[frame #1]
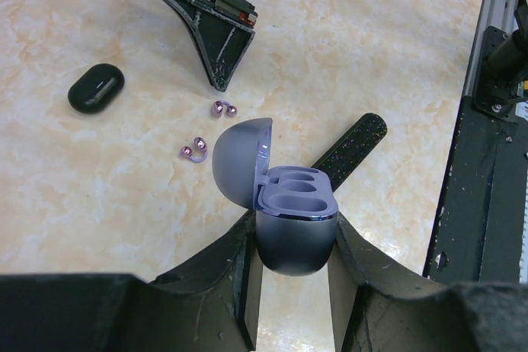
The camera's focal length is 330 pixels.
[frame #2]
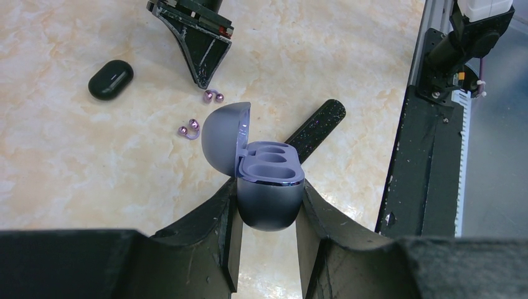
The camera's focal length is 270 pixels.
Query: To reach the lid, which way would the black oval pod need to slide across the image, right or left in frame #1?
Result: right
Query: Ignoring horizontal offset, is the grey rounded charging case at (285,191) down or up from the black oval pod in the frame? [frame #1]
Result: down
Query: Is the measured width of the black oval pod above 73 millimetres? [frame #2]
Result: no
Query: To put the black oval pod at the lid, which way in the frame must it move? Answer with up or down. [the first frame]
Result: down
